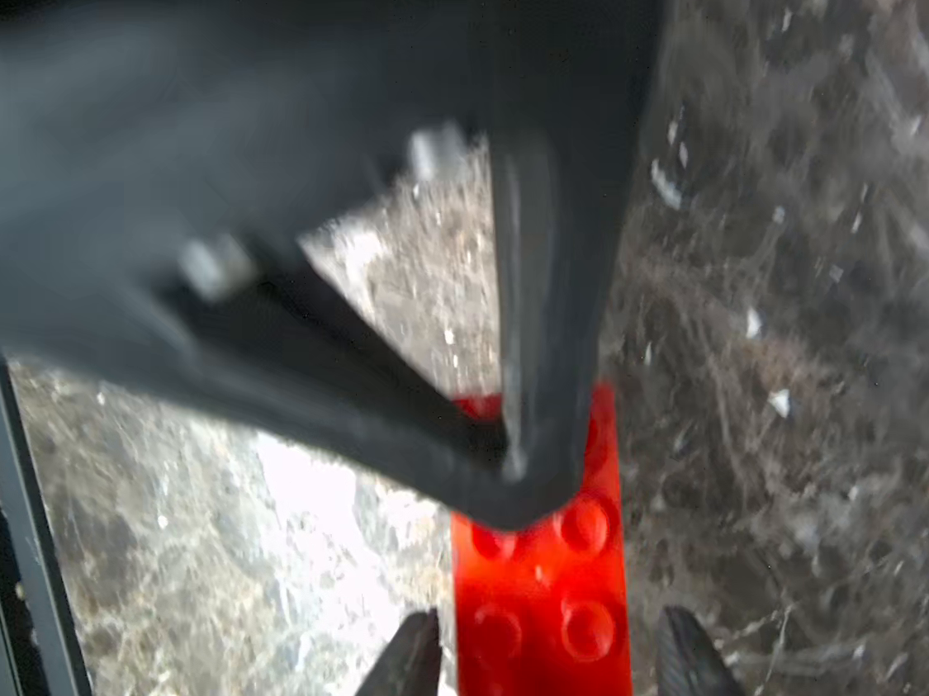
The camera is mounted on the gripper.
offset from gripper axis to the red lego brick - Left by 0.001 meters; up by 0.006 meters
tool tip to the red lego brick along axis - 0.005 meters
